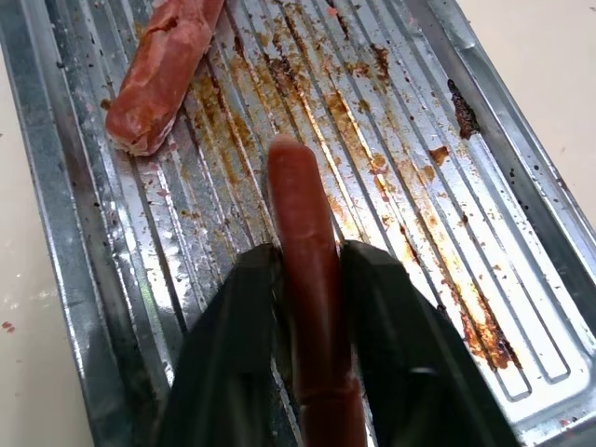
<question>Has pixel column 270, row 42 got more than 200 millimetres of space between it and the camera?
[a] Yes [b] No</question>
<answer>[b]</answer>
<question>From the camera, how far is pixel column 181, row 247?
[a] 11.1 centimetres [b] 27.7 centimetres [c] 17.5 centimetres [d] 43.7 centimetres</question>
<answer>[a]</answer>
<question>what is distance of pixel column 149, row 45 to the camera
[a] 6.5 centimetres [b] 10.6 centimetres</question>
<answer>[b]</answer>
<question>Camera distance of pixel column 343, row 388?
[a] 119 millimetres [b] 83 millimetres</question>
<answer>[b]</answer>
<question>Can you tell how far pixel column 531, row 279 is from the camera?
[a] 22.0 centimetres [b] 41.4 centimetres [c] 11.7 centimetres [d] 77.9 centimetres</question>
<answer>[c]</answer>
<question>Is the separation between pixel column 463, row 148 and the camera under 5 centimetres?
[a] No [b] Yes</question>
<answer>[a]</answer>
